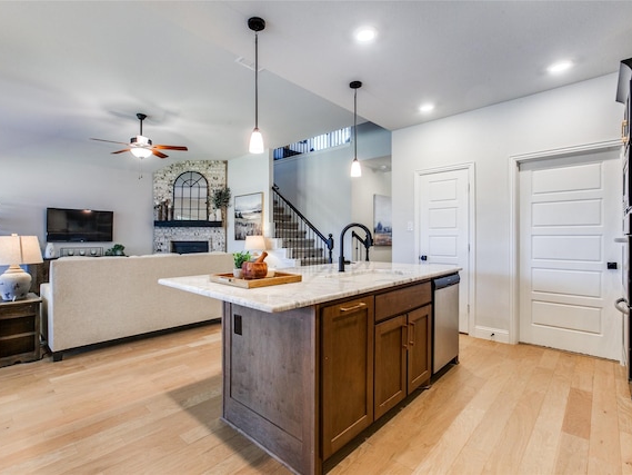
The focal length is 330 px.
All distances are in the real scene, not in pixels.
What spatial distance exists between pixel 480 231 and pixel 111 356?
13.7 feet

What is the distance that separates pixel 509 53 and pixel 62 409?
14.2 ft

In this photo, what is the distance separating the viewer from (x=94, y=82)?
381 centimetres

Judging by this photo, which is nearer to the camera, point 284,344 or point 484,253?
point 284,344

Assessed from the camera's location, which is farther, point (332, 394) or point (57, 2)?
point (57, 2)

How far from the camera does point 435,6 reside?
2.21 m

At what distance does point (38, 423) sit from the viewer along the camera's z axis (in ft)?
6.60

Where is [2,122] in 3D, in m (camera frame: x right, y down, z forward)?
(-4.94, -1.80, 4.98)

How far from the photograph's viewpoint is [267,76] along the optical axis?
3.75m

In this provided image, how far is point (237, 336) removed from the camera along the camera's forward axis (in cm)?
196

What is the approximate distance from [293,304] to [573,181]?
11.2 feet

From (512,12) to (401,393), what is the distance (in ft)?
8.78

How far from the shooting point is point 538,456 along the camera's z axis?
5.91 ft

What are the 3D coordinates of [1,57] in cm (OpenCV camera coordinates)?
(-322, -184, 323)

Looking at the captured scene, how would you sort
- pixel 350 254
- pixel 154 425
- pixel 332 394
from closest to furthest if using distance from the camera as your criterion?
pixel 332 394
pixel 154 425
pixel 350 254

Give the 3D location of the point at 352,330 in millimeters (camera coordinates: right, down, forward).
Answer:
(194, 503, 1773)

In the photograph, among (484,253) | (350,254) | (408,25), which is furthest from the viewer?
(350,254)

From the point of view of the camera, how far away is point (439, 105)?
3.81 m

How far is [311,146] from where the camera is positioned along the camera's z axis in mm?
7755

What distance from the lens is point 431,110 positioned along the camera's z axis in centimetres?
396

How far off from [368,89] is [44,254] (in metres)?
6.85

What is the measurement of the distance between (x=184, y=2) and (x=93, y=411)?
2808 mm

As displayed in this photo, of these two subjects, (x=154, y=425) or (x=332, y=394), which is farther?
(x=154, y=425)
